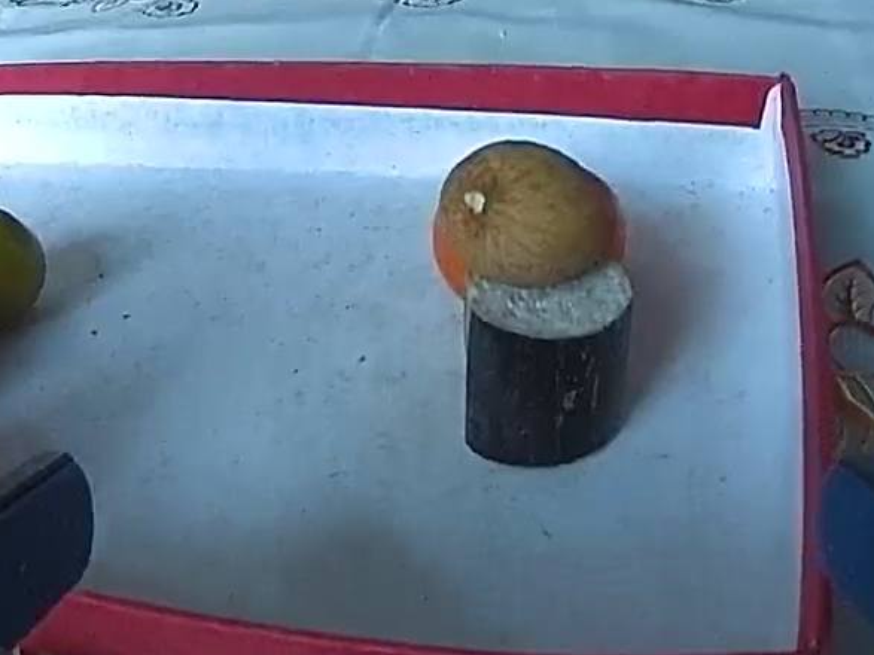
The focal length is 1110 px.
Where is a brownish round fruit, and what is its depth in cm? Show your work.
Location: (526, 213)
Edge pixels: (433, 220), (617, 207)
Size in the image = √((617 − 433)² + (220 − 207)²) = 184 px
Actual size ≈ 3.4 cm
Depth = focal length × actual size / size in the image = 1110 × 3.4 / 184 = 20.5 cm
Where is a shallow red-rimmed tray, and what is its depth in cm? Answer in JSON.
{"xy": [244, 341], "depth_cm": 26.0}
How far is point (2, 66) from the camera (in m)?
0.344
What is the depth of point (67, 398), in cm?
24.7
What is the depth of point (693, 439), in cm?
21.9
